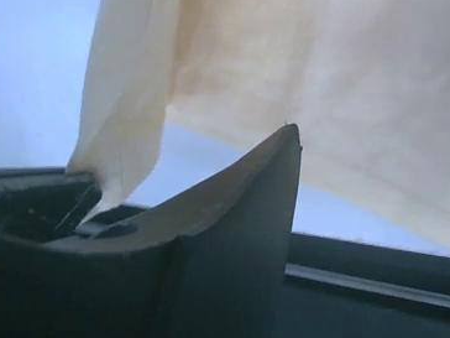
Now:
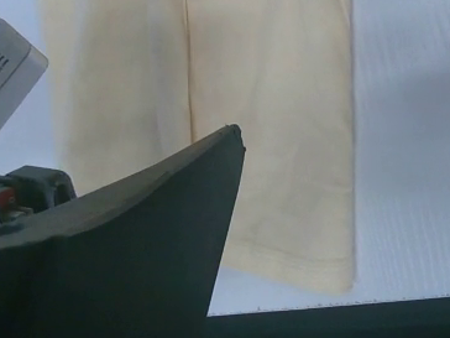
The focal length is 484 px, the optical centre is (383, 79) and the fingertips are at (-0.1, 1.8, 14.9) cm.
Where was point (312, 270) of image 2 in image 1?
[441, 222]
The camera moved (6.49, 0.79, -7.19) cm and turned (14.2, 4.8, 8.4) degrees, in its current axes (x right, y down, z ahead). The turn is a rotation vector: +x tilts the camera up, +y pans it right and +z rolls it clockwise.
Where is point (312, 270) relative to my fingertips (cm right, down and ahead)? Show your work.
In image 1: (441, 222)
Lens distortion: small
With the camera's turn undone = (441, 222) rotated by (-14.2, -4.8, -8.4) degrees = (436, 355)
Parallax in x = 436 - 312 = 124 px
Pixels from centre = 436 - 383 = 53 px
Depth = (focal length × move right - pixels from centre × move ahead) / parallax = (484 × 6.49 - 53 × (-7.19)) / 124 = (3141.16 - (-381.07)) / 124 = 3522.23 / 124 = 28.4 cm
Right of the camera = (x - centre x) × depth / focal length = (312 - 383) × 28.4 / 484 = -4.2 cm
Down from the camera = (y - centre y) × depth / focal length = (270 - 79) × 28.4 / 484 = 11.2 cm
Offset = (right, down, depth) - fingertips = (-4.2, 11.2, 28.4) - (-0.1, 1.8, 14.9) = (-4.1, 9.4, 13.5) cm
Between the fingers? no
